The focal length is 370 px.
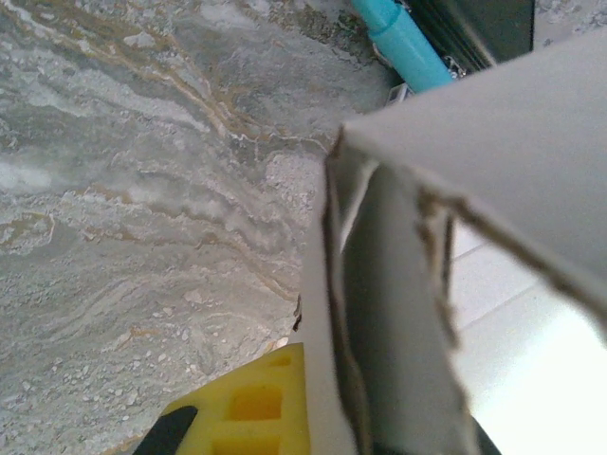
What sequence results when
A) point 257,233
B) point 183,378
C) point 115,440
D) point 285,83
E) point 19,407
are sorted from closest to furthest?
point 19,407 → point 115,440 → point 183,378 → point 257,233 → point 285,83

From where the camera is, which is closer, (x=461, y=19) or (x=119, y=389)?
(x=119, y=389)

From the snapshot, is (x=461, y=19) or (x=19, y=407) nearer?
(x=19, y=407)

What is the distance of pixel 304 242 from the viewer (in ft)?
0.863

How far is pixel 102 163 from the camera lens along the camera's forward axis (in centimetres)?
18.4

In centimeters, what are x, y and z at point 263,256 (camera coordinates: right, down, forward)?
(-2.9, 1.8, 24.0)

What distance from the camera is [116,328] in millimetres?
182

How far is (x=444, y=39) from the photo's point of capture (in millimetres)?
335

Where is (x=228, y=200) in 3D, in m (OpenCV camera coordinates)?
(-0.049, -0.017, 0.227)

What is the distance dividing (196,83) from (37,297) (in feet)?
0.459

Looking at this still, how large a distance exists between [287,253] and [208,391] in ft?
0.608

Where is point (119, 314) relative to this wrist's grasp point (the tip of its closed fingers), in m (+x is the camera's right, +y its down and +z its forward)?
(-0.095, 0.008, 0.090)

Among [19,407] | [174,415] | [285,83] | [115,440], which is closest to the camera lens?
[174,415]

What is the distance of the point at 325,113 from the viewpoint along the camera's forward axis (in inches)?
11.29

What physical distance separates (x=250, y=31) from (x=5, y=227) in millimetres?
184

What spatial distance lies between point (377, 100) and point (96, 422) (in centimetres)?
30.4

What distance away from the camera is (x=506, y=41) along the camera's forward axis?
0.367m

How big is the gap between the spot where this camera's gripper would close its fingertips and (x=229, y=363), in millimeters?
143

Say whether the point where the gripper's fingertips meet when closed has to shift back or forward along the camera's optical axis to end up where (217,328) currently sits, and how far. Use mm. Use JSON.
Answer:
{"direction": "forward", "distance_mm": 124}

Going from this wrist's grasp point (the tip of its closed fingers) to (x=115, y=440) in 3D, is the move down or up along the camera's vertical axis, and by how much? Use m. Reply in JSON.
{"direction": "down", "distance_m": 0.068}

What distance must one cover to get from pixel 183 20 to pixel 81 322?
0.175 metres

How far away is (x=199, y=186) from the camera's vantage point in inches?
8.51

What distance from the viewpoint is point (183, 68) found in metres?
0.215

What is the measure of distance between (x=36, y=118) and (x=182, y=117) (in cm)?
7.0

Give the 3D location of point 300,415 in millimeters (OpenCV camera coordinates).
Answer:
(-1, 31, 60)

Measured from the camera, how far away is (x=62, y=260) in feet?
0.557

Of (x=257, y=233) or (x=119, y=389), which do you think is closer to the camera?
(x=119, y=389)
